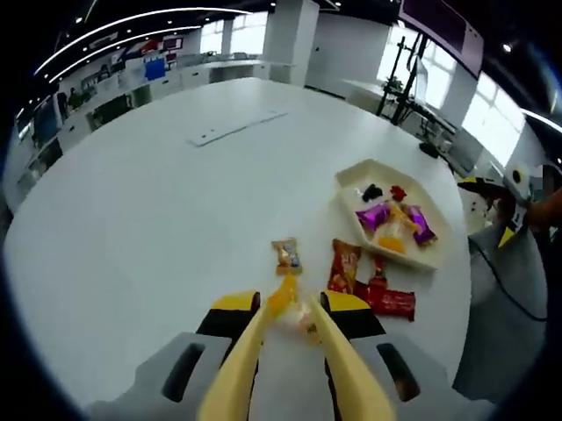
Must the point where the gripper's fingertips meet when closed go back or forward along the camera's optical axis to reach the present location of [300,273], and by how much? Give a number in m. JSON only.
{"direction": "forward", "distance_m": 0.065}

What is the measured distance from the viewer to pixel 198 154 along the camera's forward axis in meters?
0.30

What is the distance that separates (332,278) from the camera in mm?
176

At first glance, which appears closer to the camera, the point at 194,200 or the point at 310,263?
the point at 310,263

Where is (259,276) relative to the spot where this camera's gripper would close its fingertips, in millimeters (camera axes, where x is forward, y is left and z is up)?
(56, 27, -15)

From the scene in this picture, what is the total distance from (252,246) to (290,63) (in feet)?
14.24

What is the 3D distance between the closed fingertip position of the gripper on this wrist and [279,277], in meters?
0.06

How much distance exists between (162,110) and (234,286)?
66.2cm

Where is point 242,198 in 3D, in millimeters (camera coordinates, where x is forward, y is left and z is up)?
(247, 62, 19)

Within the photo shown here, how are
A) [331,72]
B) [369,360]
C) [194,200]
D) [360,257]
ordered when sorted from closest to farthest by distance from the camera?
1. [369,360]
2. [360,257]
3. [194,200]
4. [331,72]

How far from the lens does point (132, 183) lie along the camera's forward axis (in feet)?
0.77

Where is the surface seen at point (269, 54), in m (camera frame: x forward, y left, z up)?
(3.142, 0.451, 3.672)

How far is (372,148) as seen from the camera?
1.411 ft

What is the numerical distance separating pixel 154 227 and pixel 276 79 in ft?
14.58

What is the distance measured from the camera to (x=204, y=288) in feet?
0.53

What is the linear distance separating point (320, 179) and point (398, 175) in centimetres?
15.8

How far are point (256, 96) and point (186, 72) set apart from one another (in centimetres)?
182.5

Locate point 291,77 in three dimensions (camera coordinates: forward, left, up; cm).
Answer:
(332.4, -7.7, 298.8)

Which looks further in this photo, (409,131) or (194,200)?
(409,131)

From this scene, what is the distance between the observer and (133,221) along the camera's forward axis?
19.1 cm

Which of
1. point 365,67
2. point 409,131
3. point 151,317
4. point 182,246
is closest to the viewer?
point 151,317

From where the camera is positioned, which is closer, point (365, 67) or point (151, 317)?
point (151, 317)

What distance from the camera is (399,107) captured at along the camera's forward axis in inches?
29.58

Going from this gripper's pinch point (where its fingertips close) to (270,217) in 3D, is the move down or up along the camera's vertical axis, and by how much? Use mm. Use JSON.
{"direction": "up", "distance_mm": 45}

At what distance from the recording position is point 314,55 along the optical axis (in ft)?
11.41

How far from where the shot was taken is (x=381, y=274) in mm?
186

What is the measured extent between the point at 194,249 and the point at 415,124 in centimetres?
264.4
